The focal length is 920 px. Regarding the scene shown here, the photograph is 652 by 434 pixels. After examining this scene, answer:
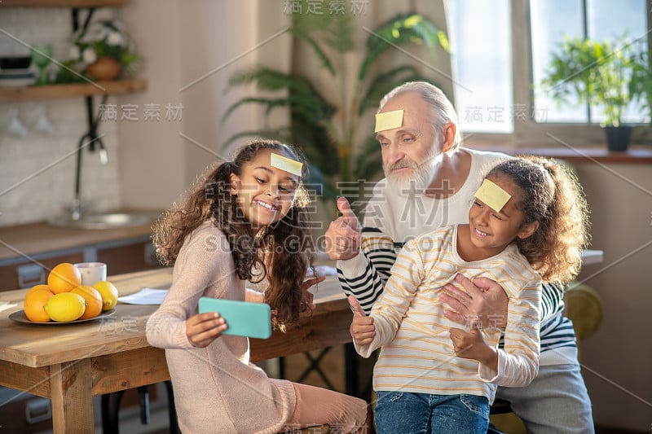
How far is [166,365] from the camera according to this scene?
2238mm

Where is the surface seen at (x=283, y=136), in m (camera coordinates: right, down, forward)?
(-0.20, -0.37, 4.23)

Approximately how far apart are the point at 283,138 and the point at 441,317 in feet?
6.97

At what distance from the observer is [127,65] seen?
14.1 ft

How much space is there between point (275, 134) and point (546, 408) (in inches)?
81.2

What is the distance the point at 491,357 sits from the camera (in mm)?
2008

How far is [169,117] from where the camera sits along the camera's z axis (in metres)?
4.35

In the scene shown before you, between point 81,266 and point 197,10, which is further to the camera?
point 197,10

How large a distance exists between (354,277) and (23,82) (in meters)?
2.16

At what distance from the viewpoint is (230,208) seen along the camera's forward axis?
2139 mm

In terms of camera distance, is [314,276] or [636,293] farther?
[636,293]

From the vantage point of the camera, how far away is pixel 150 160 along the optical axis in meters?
4.45

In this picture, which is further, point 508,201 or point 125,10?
point 125,10

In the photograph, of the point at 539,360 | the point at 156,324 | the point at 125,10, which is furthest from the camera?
the point at 125,10

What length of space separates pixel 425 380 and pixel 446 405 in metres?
0.08

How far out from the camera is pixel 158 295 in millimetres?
2529

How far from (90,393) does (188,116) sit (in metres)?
2.43

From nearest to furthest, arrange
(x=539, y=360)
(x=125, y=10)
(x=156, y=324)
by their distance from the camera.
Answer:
(x=156, y=324) → (x=539, y=360) → (x=125, y=10)

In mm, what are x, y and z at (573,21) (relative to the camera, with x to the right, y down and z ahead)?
(1066, -843, 3967)

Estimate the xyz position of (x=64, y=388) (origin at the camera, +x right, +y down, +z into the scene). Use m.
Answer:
(-0.58, 0.38, 2.04)

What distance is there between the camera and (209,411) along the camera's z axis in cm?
205

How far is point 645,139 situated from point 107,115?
2.47 metres

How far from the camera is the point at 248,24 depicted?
4164 mm
